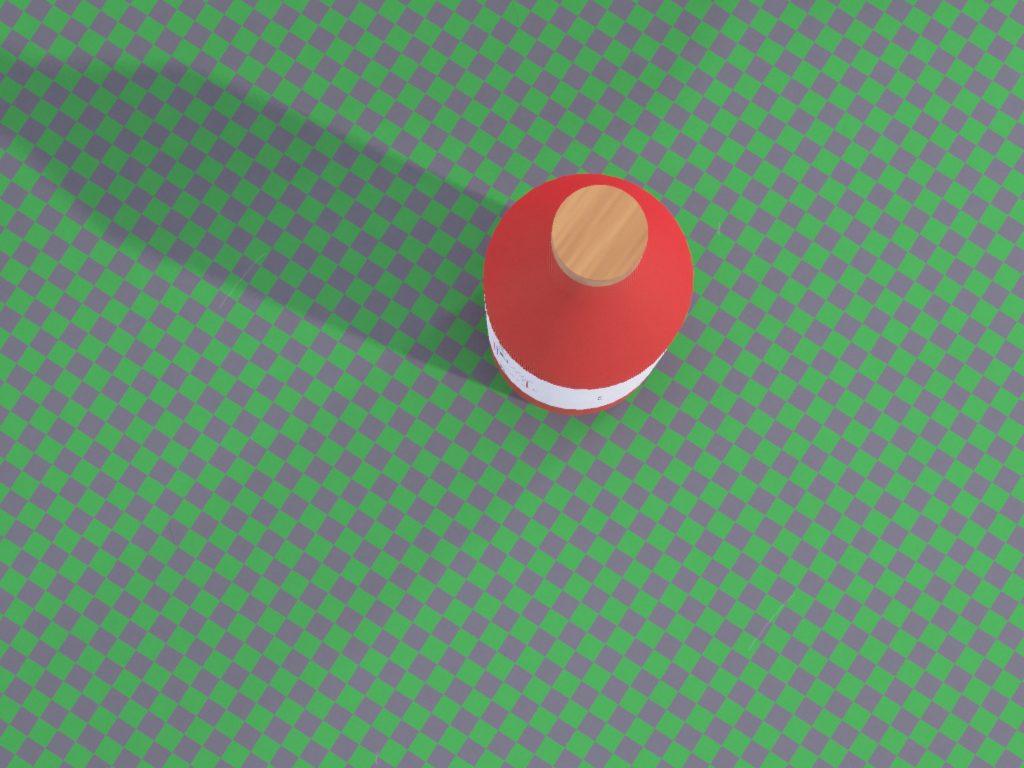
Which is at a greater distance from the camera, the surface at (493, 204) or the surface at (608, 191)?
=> the surface at (493, 204)
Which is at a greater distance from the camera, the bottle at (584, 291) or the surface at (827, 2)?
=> the surface at (827, 2)
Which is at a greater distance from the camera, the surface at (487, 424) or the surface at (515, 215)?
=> the surface at (487, 424)
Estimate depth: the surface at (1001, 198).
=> 1.033 m
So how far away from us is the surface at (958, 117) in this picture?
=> 1.036 m
